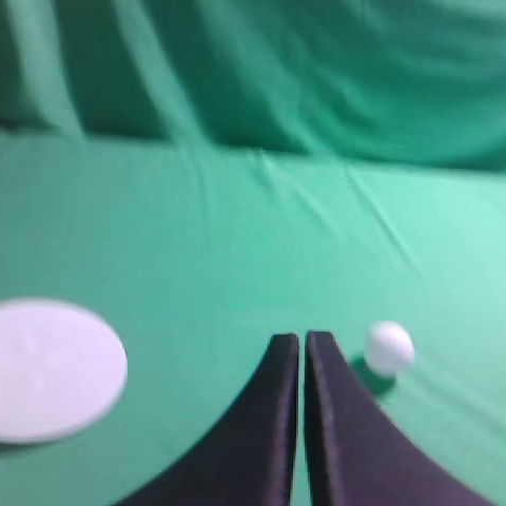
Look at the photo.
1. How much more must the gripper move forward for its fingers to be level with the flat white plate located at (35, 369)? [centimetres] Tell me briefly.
19.0 centimetres from the fingertips.
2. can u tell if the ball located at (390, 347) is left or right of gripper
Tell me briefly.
Right, as far as I can tell.
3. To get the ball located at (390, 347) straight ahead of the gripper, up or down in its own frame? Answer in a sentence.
In the tool frame, the vertical direction toward the ball located at (390, 347) is down.
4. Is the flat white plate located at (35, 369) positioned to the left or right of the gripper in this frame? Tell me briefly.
Left.
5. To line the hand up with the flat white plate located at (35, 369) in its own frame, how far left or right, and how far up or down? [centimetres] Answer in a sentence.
The gripper should go 17.7 centimetres left and 13.5 centimetres down.
